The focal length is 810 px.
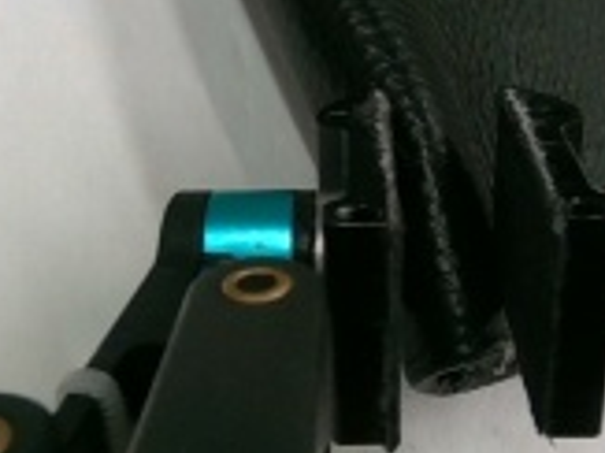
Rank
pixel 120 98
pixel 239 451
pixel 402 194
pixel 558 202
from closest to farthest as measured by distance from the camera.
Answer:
1. pixel 239 451
2. pixel 558 202
3. pixel 402 194
4. pixel 120 98

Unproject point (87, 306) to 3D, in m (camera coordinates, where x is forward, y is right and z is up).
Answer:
(0.114, -0.029, -0.011)

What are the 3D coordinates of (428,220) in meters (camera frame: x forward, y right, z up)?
(0.099, 0.016, 0.001)

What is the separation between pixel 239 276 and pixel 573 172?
0.037 m

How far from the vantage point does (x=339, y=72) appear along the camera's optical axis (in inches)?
4.34

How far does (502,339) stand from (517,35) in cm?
5.2

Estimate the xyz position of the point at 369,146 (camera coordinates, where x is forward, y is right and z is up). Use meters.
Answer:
(0.091, 0.008, 0.009)

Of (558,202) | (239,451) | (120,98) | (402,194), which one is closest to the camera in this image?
(239,451)

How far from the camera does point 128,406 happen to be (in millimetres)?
74

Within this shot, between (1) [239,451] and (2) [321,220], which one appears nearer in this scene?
(1) [239,451]

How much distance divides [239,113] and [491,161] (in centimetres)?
4.6

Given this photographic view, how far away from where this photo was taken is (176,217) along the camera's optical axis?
0.295ft

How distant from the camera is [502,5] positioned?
0.126 m

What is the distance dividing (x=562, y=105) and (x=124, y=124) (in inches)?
2.66

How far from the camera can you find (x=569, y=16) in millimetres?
130

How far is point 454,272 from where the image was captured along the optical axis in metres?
0.097

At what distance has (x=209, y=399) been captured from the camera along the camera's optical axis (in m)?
0.061

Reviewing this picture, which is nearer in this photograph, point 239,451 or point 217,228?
point 239,451

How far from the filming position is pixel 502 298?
0.097 metres

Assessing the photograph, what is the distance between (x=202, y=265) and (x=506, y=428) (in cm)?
5.9

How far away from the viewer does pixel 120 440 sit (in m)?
0.071

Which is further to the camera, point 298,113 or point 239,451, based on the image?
point 298,113
